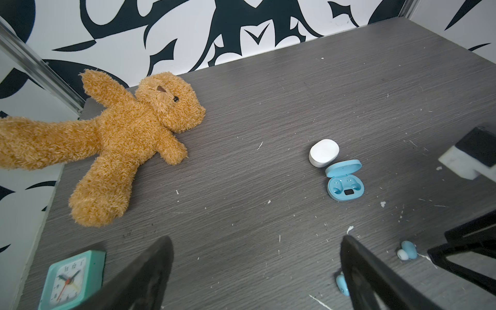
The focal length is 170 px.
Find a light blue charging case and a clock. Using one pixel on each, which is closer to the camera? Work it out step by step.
Light blue charging case: pixel (345, 185), depth ≈ 30.1 cm
Clock: pixel (73, 281), depth ≈ 24.8 cm
Comparison: 24.8 < 30.1
Answer: clock
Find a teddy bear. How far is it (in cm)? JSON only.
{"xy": [133, 128], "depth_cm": 33.2}
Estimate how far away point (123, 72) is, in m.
0.532
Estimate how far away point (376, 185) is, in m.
0.315
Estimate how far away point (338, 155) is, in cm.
35.3
